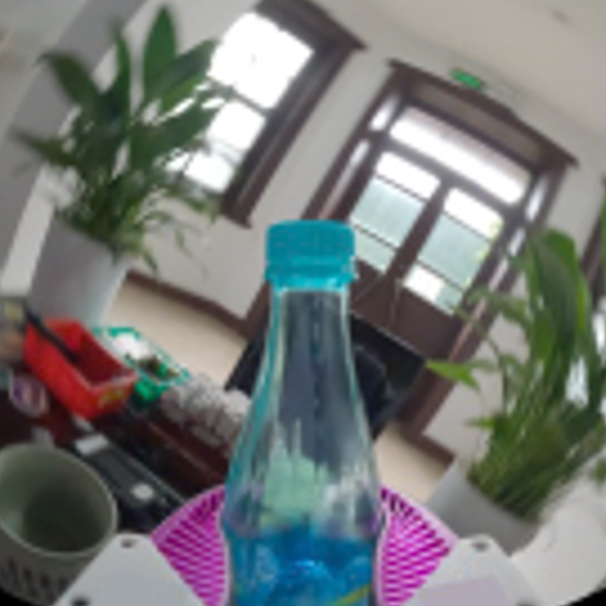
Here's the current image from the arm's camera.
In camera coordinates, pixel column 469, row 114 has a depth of 309 cm.
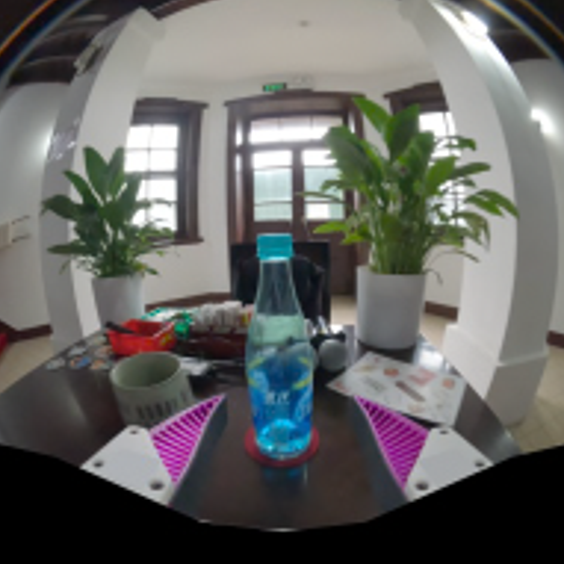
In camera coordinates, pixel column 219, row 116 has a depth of 308 cm.
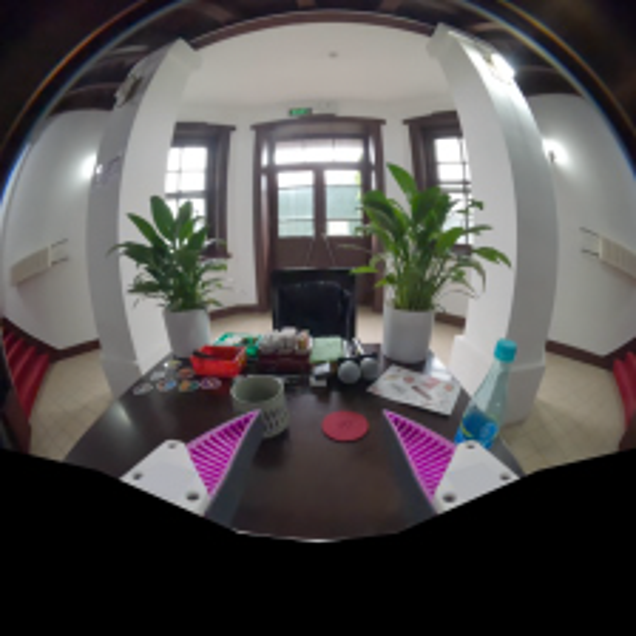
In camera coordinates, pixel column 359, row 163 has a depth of 324 cm.
